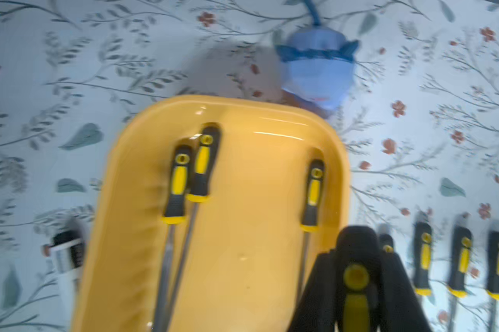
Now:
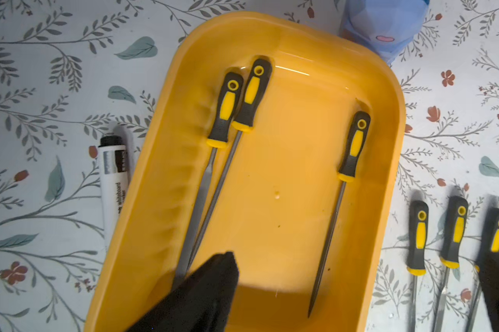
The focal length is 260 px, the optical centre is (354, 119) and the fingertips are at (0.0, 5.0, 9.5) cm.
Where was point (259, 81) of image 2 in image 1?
[208, 150]
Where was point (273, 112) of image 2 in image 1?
[228, 175]
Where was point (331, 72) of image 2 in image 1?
[280, 127]
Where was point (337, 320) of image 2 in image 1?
out of view
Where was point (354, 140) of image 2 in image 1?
[311, 190]
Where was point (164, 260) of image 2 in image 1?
out of view
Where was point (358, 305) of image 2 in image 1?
out of view
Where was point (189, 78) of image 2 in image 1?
[135, 162]
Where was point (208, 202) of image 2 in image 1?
[173, 280]
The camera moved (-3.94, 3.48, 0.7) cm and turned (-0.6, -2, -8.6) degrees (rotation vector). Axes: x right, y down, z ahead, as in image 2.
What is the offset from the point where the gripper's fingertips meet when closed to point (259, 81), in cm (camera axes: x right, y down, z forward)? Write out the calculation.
Same point in image 1: (208, 150)
Lens distortion: small, but non-square pixels can throw off triangulation
Estimated depth ≈ 22.4 cm
Right of the camera ≈ -8.2 cm
Down from the camera ≈ -3.0 cm
From the fingertips = (right, down, depth) - fingertips = (-8.2, -3.0, 22.4) - (0.0, 5.0, 9.5) = (-8.2, -8.0, 12.9) cm
Between the fingers? no
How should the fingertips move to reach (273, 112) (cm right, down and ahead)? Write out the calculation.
Same point in image 1: (228, 175)
Lens distortion: small, but non-square pixels can throw off triangulation
Estimated depth ≈ 23.9 cm
Right of the camera = (x - centre x) × depth / focal length = (273 - 354) × 23.9 / 260 = -7.4 cm
Down from the camera = (y - centre y) × depth / focal length = (112 - 119) × 23.9 / 260 = -0.6 cm
From the fingertips = (right, down, depth) - fingertips = (-7.4, -0.6, 23.9) - (0.0, 5.0, 9.5) = (-7.4, -5.6, 14.4) cm
Between the fingers? no
